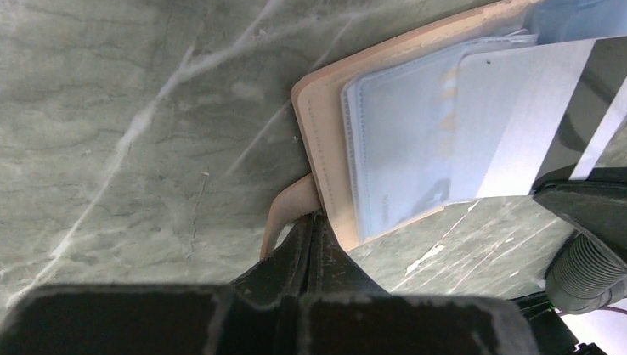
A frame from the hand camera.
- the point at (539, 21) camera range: 11 centimetres.
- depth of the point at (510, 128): 13 centimetres.
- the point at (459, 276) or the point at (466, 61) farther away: The point at (459, 276).
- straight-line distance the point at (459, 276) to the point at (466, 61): 22 centimetres.
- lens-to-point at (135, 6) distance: 7 centimetres.
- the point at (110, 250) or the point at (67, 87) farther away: The point at (110, 250).
